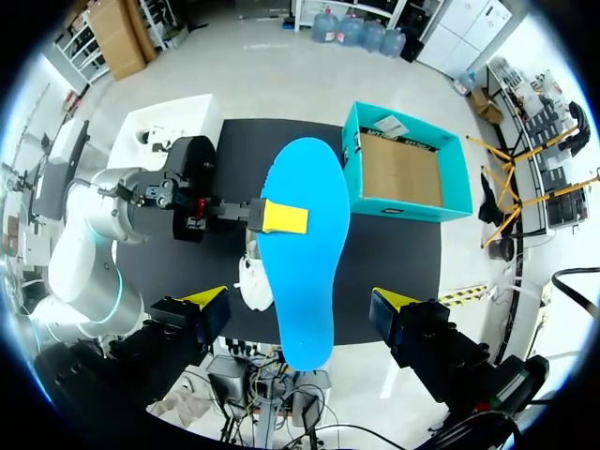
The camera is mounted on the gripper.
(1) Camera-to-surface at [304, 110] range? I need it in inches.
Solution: ~58.3 in
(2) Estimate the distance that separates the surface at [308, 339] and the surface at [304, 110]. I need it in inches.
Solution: ~65.8 in
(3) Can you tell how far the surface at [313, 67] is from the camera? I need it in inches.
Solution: ~62.1 in
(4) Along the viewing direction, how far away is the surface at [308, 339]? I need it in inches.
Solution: ~7.2 in
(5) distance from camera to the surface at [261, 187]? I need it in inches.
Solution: ~22.4 in
